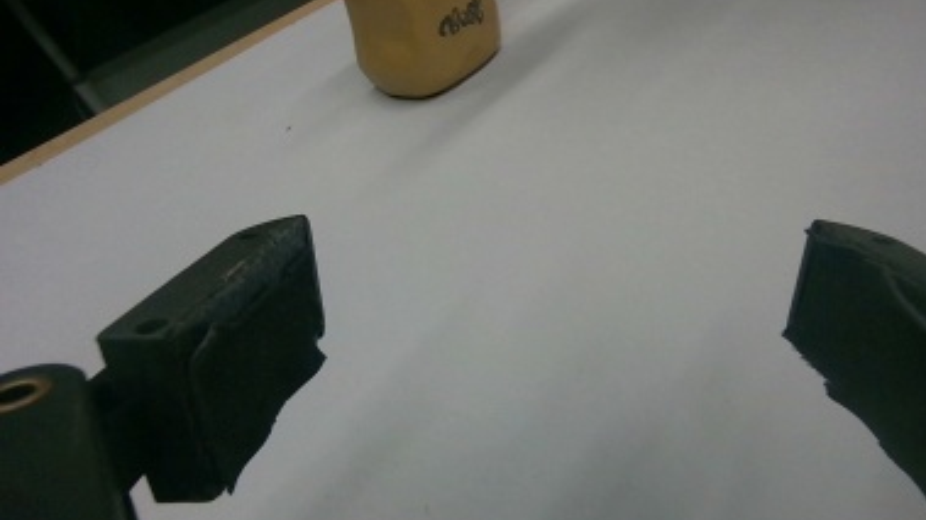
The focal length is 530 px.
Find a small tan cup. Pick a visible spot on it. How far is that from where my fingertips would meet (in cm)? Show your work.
Where the fingertips would meet: at (541, 240), depth ≈ 10.8 cm
Small tan cup: at (421, 13), depth ≈ 26.1 cm
Forward = object depth - fingertip depth = 26.1 - 10.8 = 15.3 cm
Right of the fingertips ≈ -5.2 cm
Down from the fingertips ≈ -11.9 cm
Straight-line distance = √(forward² + right² + down²) = √(15.3² + (-5.2)² + (-11.9)²) = 20.1 cm
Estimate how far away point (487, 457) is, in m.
0.144
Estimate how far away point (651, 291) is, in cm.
17.3
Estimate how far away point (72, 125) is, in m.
1.330
